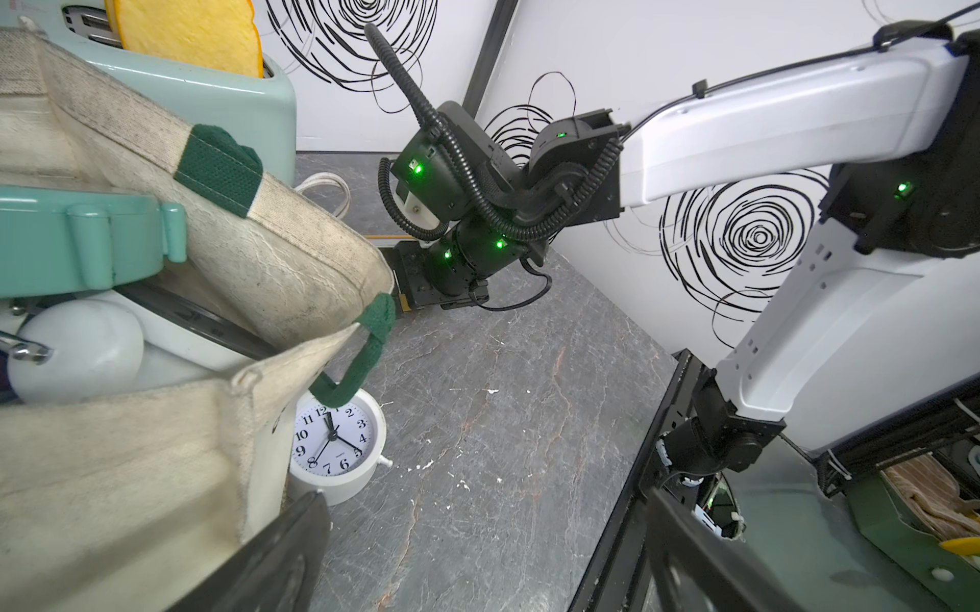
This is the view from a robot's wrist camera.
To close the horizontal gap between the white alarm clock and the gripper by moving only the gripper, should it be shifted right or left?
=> Left
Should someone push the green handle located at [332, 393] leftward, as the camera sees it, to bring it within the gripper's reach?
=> No
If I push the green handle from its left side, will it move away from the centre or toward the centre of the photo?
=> Toward the centre
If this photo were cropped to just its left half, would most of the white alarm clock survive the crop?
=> Yes
